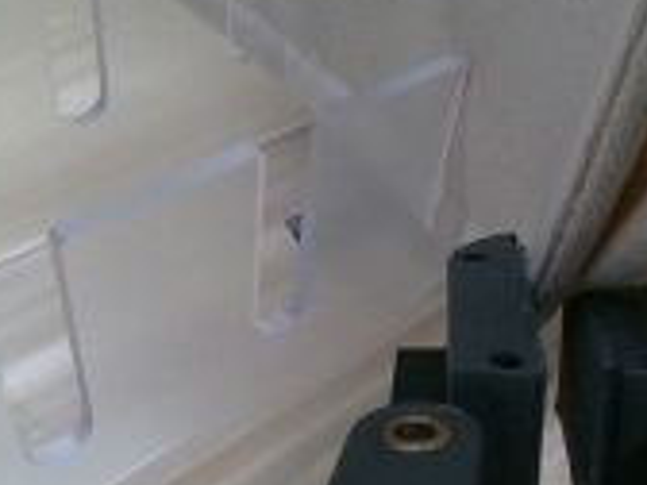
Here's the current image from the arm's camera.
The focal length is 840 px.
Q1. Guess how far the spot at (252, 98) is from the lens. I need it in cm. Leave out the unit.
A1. 20.8

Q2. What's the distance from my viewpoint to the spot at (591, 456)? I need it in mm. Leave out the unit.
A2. 84

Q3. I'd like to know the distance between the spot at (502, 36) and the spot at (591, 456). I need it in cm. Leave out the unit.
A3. 6.3

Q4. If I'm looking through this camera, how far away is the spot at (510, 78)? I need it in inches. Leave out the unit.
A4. 4.5

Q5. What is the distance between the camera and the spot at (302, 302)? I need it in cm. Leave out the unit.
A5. 14.8

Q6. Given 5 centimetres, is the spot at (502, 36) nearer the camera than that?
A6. no

